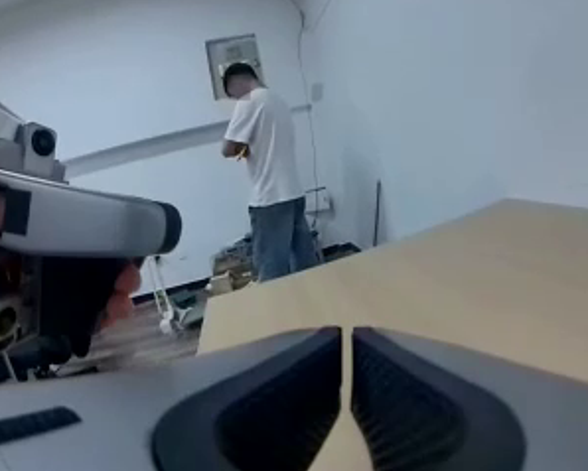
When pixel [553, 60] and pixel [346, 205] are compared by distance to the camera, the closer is pixel [553, 60].
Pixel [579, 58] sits 42.3 centimeters from the camera.
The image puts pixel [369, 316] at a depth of 48.7 centimeters.
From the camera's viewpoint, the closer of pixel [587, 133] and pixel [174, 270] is pixel [587, 133].
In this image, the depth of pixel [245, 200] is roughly 258.4 centimeters.
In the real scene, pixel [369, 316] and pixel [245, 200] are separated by 221.1 centimeters, point to point.
